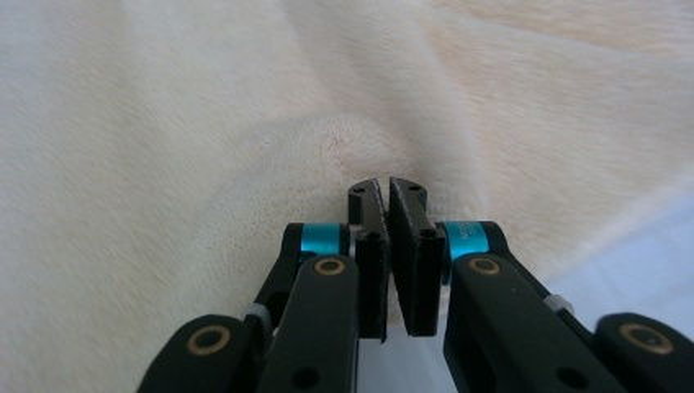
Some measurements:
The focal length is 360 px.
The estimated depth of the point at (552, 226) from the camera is 15 cm.
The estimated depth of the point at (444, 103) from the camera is 16 cm.
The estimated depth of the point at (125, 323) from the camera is 14 cm.
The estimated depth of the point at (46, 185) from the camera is 16 cm.
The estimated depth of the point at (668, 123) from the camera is 15 cm.
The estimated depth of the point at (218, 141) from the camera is 16 cm.
